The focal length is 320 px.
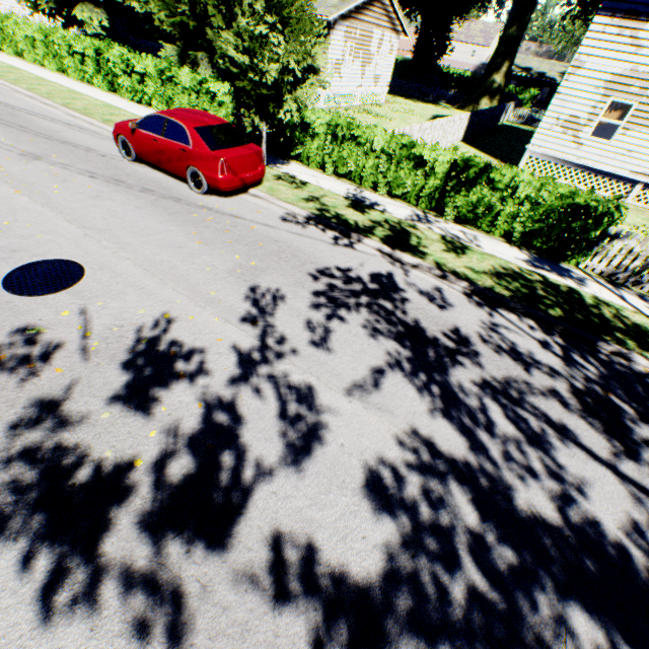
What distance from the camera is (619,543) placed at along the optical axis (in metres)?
3.73

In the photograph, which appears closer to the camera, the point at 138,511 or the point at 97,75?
the point at 138,511

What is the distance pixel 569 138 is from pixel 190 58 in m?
22.1

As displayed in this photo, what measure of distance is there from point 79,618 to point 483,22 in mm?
111498

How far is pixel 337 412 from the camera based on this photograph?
445 cm

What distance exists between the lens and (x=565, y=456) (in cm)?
448

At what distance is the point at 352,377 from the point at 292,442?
1394 mm

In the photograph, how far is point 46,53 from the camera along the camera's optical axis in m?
16.9

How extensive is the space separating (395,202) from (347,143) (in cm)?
248

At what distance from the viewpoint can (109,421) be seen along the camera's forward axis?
12.7ft

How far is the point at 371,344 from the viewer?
5.57 m

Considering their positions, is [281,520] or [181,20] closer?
[281,520]

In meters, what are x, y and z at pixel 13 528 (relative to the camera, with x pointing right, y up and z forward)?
(-2.87, -1.88, 2.99)

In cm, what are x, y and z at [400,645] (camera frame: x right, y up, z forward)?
(65, -277, 280)

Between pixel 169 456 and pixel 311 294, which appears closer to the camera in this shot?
pixel 169 456

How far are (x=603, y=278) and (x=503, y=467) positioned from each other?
7469 millimetres

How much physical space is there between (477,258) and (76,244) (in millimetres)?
9075

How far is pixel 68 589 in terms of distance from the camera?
275 centimetres

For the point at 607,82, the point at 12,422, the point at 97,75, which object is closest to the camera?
the point at 12,422

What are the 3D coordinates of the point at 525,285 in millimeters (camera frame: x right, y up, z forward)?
(4795, 930, 7730)

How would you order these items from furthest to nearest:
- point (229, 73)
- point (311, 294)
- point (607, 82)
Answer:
point (607, 82)
point (229, 73)
point (311, 294)

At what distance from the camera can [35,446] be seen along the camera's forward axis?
11.6ft

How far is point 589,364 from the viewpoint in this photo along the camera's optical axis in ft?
19.9
